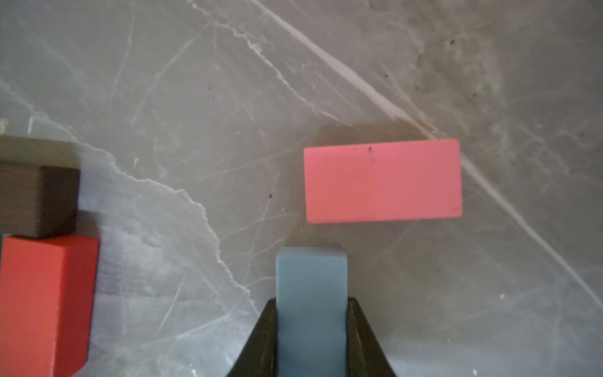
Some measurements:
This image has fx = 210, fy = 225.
Operator: Give me the longest visible dimension of the loose pink block at (383, 181).
(A) 9.2 centimetres
(B) 5.9 centimetres
Robot: B
Operator: how far the light blue block at (312, 270) from the loose pink block at (383, 181)
(A) 3.0 centimetres
(B) 2.1 centimetres
(C) 4.2 centimetres
Robot: C
Operator: What depth would a depth sensor at the camera report for the loose pink block at (383, 181)?
(A) 2.0 centimetres
(B) 1.0 centimetres
(C) 4.0 centimetres
(D) 8.2 centimetres
Robot: D
